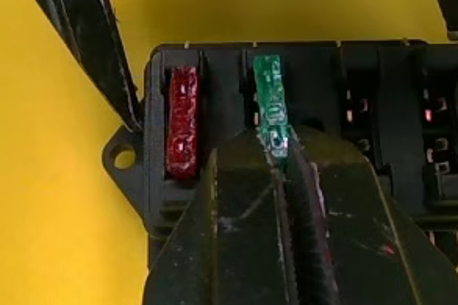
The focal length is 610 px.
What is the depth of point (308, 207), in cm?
7.3
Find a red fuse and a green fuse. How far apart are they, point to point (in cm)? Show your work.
Red fuse: at (182, 135), depth ~ 11.6 cm
Green fuse: at (275, 132), depth ~ 9.7 cm
Offset across the image ~ 1.6 cm
Depth offset = 11.6 - 9.7 = 1.9 cm
Total distance = sqrt(offset across the image**2 + depth offset**2) = sqrt(1.6**2 + 1.9**2) = 2.5 cm
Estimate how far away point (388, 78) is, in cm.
12.3
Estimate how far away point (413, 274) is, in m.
0.064
